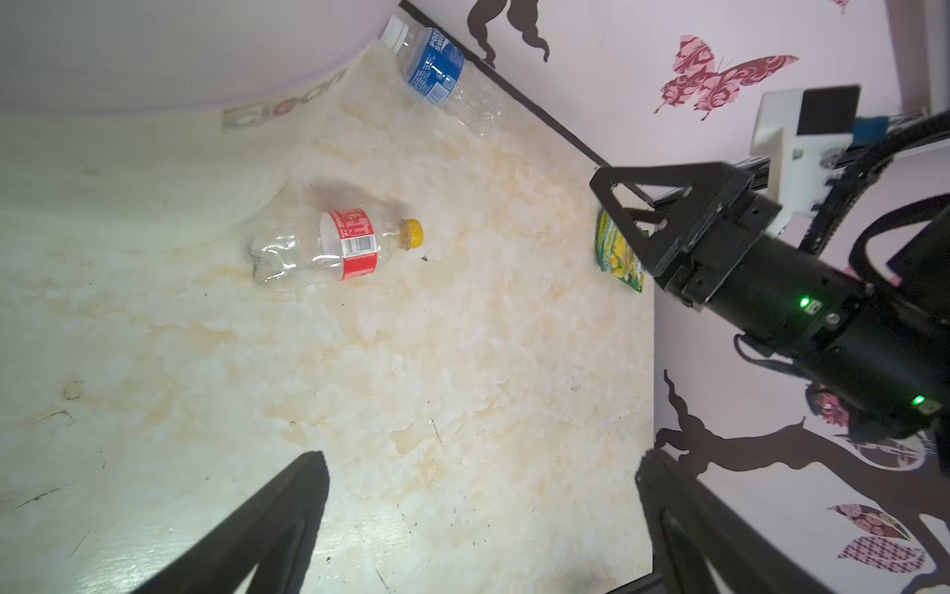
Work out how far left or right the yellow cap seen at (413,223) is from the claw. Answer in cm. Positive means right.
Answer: -6.7
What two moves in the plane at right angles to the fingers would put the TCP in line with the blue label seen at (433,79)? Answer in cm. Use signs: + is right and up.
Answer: [-4.9, +11.3]
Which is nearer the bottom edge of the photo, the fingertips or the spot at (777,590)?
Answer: the spot at (777,590)
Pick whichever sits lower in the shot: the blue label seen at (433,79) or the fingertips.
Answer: the fingertips
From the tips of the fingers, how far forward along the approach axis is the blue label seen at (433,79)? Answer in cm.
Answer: 38.5
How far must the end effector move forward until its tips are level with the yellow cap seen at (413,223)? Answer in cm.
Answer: 28.3
